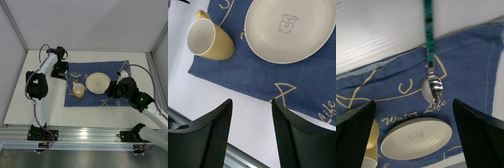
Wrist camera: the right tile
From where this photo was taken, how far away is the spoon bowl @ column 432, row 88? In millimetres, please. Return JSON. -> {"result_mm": 261}
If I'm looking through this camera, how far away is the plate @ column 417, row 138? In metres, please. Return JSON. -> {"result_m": 0.403}
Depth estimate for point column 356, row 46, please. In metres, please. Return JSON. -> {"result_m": 0.194}
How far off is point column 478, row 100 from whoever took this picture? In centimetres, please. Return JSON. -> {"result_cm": 34.9}
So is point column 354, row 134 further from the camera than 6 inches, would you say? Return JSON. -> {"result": false}
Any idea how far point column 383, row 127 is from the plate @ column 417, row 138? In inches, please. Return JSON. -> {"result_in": 4.8}
